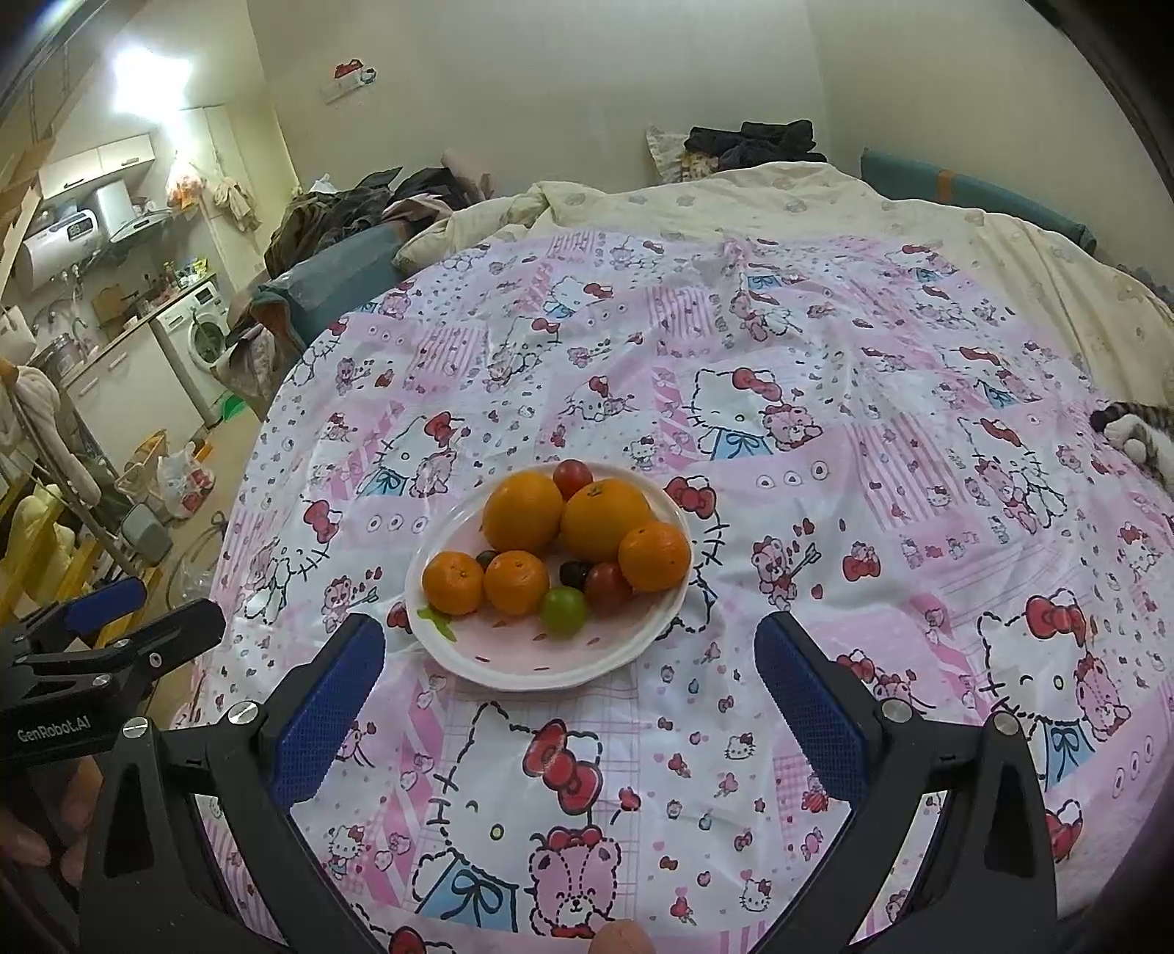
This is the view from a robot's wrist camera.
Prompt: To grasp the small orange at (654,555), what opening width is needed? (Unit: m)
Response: Looks like 0.042 meters.

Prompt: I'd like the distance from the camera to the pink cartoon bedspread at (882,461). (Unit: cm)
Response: 29.2 centimeters.

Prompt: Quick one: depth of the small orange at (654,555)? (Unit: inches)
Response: The camera is 10.0 inches from the small orange at (654,555).

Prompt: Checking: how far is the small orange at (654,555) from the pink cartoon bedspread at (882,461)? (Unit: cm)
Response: I'd say 20.7 centimeters.

